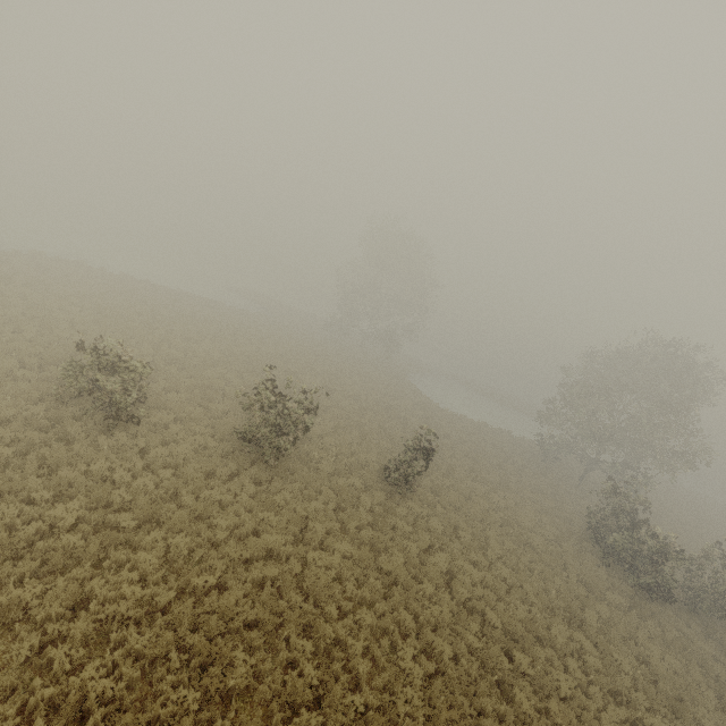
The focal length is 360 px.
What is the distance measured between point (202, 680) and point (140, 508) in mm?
4771

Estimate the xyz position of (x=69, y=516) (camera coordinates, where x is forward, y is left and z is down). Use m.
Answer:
(8.80, 7.11, 3.72)

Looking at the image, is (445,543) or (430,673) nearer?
(430,673)

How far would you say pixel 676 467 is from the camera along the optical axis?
28.0m

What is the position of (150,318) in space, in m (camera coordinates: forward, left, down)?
(26.41, 15.47, -3.26)

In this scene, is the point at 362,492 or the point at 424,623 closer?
the point at 424,623

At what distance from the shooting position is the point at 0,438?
10.4 metres

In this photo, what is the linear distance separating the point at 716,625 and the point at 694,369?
1837 centimetres

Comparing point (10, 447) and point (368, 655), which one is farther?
point (10, 447)

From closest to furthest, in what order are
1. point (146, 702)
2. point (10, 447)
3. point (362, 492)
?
point (146, 702) < point (10, 447) < point (362, 492)

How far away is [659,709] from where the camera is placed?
11078 millimetres

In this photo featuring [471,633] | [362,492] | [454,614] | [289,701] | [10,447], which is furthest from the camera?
[362,492]

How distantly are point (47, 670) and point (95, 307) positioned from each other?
2201 centimetres

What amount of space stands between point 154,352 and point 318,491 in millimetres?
12982

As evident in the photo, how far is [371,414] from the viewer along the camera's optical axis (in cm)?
2622

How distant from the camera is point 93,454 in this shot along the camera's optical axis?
1098 centimetres

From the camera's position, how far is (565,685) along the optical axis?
402 inches

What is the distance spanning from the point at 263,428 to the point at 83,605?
24.0ft

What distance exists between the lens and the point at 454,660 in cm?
1016

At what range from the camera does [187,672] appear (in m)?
7.05

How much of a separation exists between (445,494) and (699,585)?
1286 cm

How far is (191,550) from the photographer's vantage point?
9.91 metres
